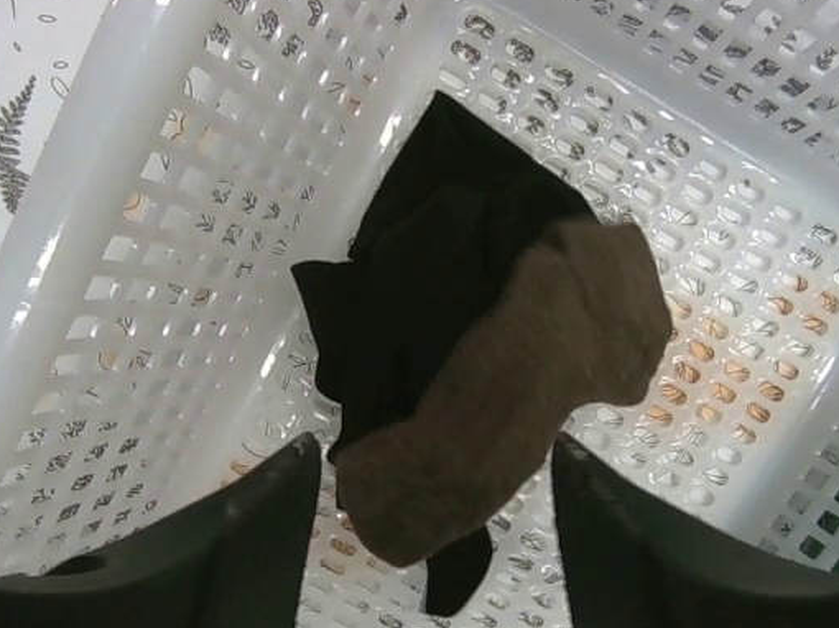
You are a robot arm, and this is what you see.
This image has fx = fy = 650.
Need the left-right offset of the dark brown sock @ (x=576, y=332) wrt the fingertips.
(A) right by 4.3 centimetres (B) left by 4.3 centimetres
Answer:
A
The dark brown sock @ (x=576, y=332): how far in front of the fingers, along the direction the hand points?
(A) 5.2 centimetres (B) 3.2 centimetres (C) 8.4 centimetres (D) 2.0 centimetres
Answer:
A
